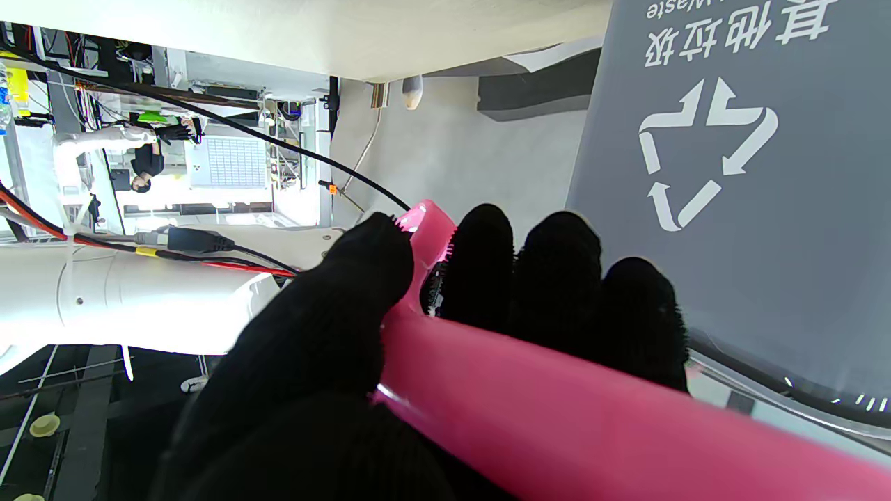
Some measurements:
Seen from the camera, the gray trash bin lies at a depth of 19 centimeters.
